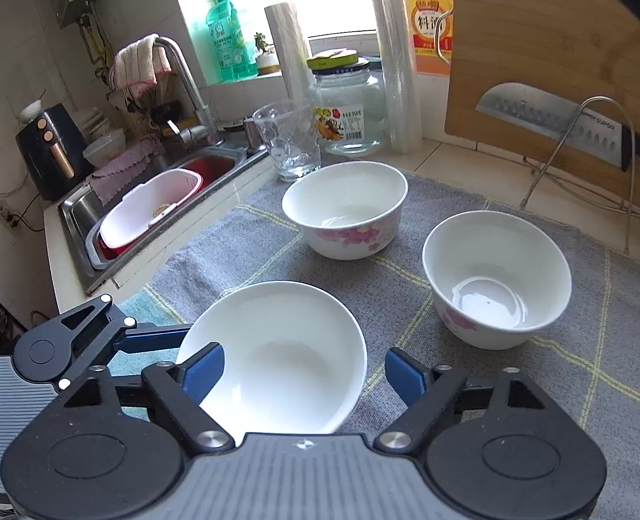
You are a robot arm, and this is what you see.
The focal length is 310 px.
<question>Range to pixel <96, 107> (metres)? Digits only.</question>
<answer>0.991</answer>
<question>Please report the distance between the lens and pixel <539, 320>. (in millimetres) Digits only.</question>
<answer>163</answer>
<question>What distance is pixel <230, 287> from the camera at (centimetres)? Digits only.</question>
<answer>27.4</answer>
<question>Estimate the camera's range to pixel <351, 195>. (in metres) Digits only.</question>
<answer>0.300</answer>
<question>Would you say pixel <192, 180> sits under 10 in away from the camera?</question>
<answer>nope</answer>
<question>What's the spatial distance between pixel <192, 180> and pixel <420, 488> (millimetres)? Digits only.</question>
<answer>556</answer>
